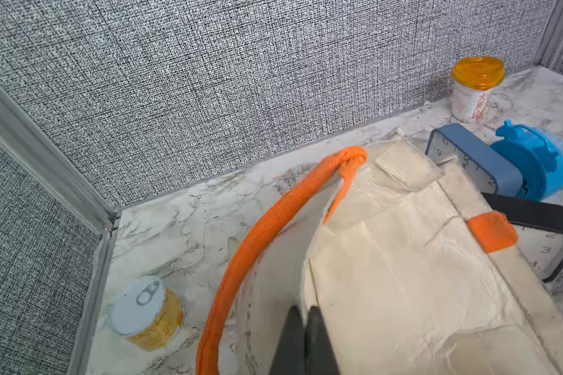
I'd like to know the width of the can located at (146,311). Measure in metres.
around 0.09m
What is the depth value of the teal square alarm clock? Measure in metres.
around 0.37m
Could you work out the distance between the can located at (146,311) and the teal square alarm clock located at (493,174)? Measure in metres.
around 0.50m
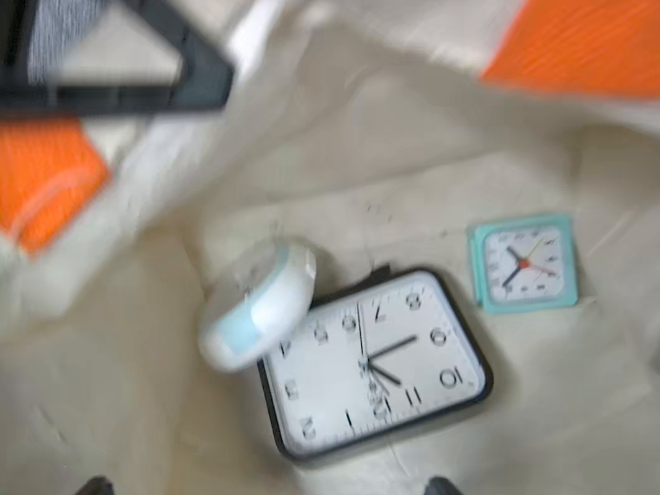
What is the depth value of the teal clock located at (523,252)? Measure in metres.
around 0.30m
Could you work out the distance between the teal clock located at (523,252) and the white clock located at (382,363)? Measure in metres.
around 0.13m
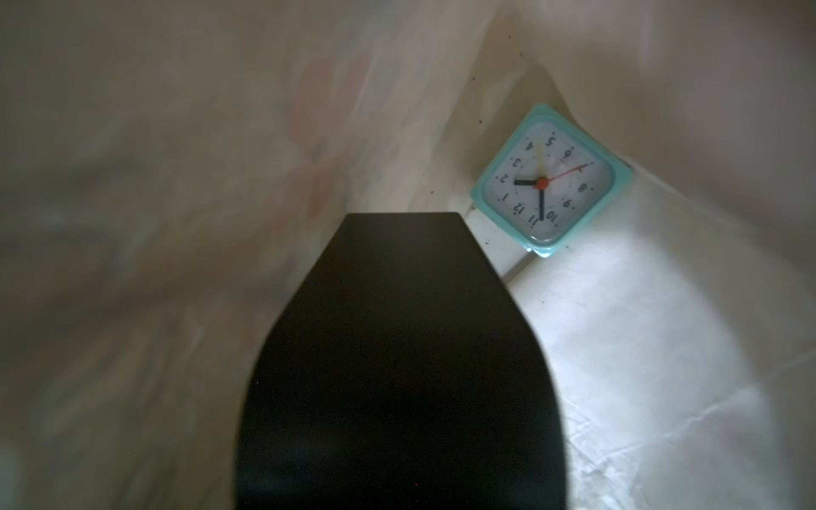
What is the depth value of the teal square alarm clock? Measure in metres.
around 0.20m
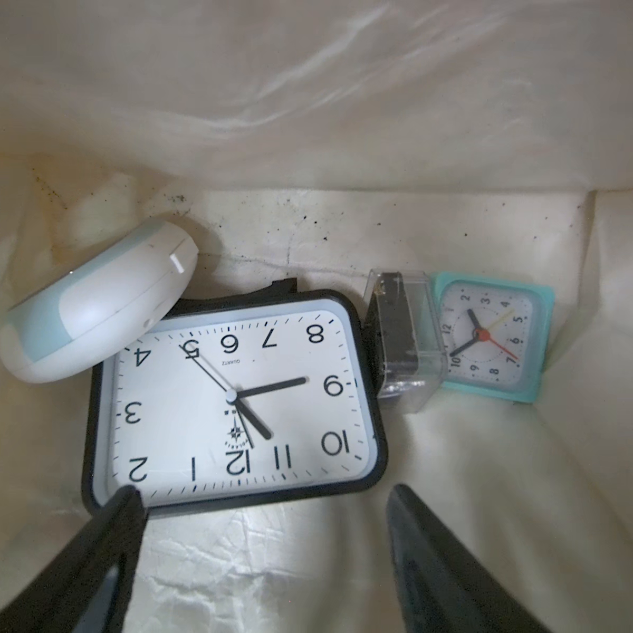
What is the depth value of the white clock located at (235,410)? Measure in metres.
around 0.19m
